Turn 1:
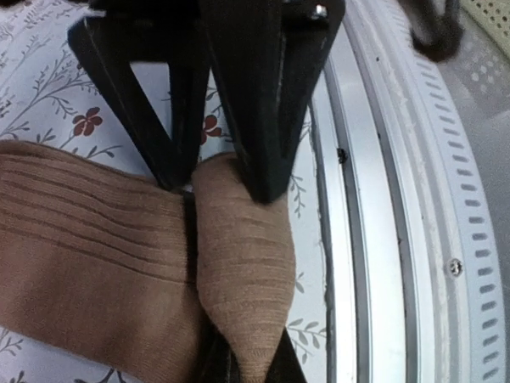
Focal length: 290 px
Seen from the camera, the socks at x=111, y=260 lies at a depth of 0.11 metres.
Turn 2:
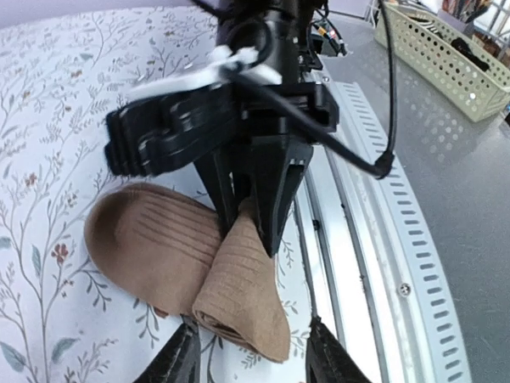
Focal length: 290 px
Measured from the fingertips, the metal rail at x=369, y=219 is 0.18 metres away.
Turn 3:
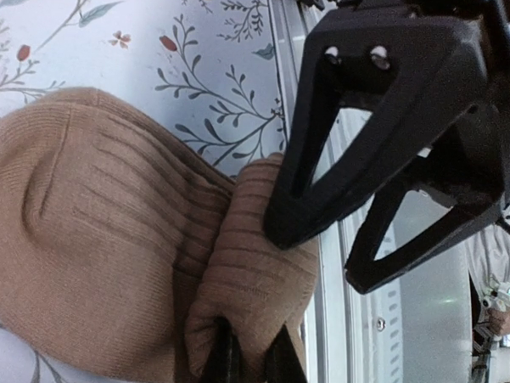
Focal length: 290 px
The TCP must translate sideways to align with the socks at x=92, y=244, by 0.04 metres to the left.
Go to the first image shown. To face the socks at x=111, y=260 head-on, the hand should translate 0.06 metres to the left and 0.01 metres up.
